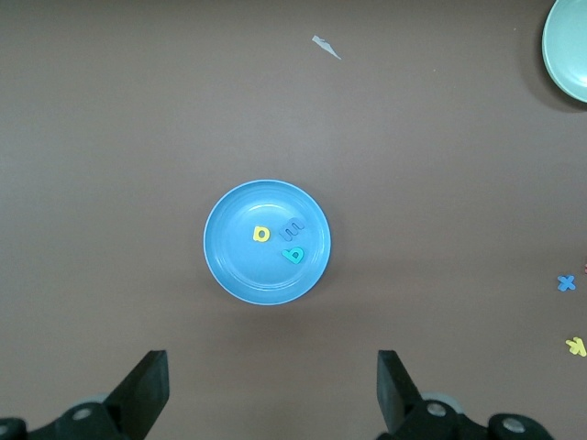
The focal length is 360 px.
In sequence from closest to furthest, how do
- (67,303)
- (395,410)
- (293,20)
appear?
(395,410) < (293,20) < (67,303)

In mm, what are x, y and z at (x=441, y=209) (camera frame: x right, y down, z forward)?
(236, -24, 575)

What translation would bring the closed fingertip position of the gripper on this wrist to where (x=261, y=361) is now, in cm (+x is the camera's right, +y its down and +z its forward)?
(-4.8, 17.0, 43.3)

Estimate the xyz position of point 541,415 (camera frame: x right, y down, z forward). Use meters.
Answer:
(0.421, 0.329, 0.606)

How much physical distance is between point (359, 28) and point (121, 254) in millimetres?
525

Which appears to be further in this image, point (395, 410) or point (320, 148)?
point (320, 148)

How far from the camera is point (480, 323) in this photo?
1.941ft

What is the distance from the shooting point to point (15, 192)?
57.3cm

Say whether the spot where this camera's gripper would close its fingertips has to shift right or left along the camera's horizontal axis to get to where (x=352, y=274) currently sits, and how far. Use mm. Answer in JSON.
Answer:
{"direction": "right", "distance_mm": 103}

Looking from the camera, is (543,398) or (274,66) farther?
(543,398)

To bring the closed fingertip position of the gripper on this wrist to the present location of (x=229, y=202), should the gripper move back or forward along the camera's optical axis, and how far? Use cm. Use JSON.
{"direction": "forward", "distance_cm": 39.6}

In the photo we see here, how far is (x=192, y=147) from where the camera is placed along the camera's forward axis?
567 millimetres

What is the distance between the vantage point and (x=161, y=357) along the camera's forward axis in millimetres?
144

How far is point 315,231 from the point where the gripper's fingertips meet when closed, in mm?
409

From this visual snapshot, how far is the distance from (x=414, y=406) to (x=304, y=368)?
0.521 meters

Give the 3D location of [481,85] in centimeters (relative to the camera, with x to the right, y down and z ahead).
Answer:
(29.4, -21.9, 55.8)

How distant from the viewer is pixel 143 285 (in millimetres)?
586

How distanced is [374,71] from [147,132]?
0.373m

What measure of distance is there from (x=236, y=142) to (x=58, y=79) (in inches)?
11.73

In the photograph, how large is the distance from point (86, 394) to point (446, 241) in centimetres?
65.9

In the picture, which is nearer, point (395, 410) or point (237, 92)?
point (395, 410)

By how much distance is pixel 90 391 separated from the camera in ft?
1.976

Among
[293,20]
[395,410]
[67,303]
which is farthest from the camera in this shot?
[67,303]

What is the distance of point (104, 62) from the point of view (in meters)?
0.555

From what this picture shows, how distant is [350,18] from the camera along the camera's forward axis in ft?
1.802

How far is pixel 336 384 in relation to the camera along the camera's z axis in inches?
23.64

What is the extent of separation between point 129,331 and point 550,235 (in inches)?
28.21
